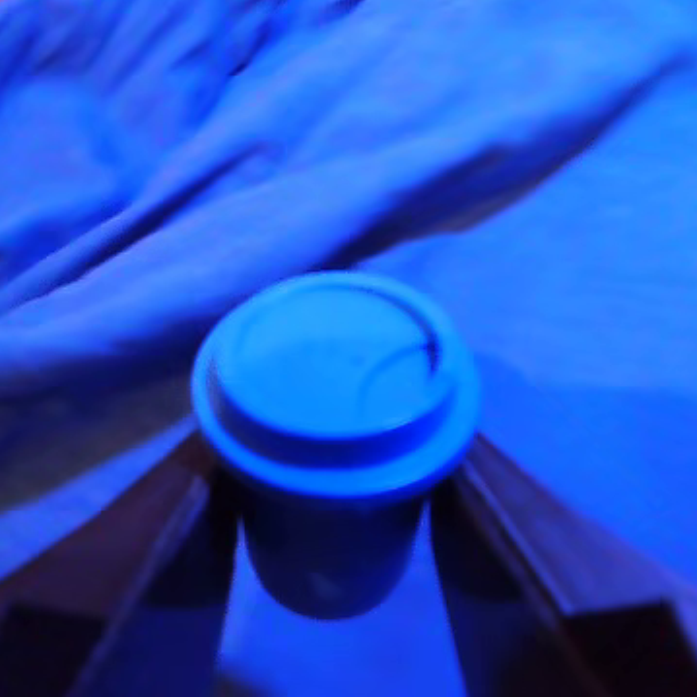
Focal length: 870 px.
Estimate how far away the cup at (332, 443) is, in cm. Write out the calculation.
Real size ≈ 3.0 cm
Opposite edges: (235, 482), (479, 386)
Size in the image = √((479 − 235)² + (482 − 386)²) = 262 px
Depth = focal length × real size / size in the image = 870 × 3.0 / 262 = 10.0 cm
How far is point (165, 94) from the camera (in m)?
0.281
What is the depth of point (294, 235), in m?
0.199
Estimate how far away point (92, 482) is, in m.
0.198
